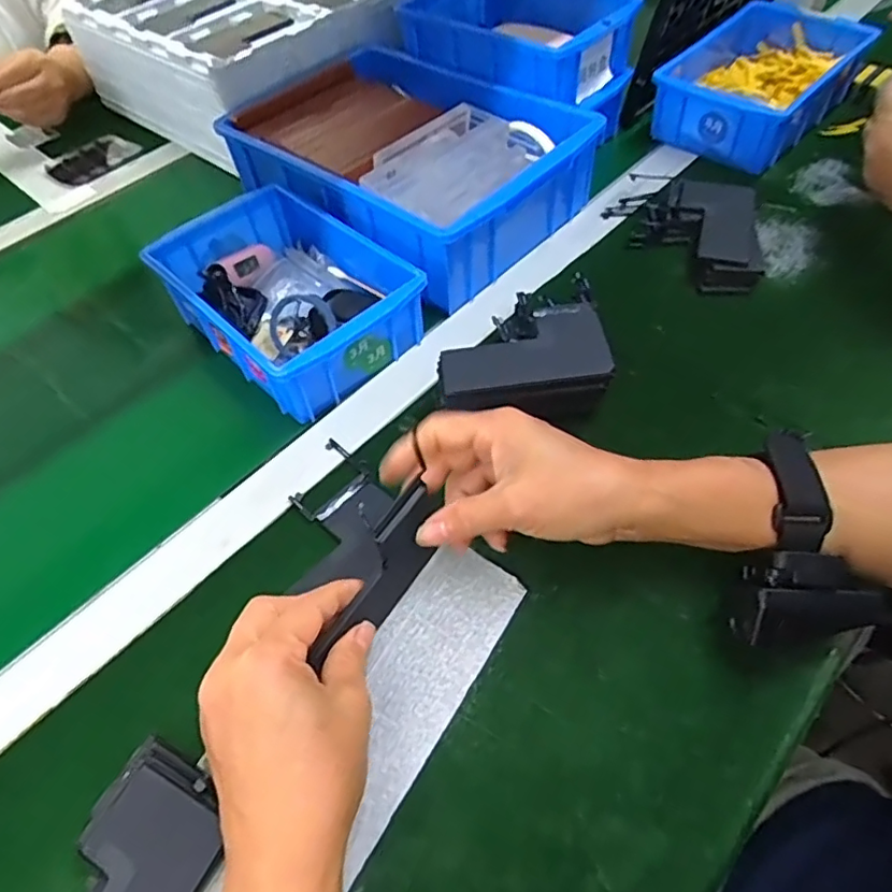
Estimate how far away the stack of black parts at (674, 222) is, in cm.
54.8
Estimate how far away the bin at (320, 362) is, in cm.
49.3
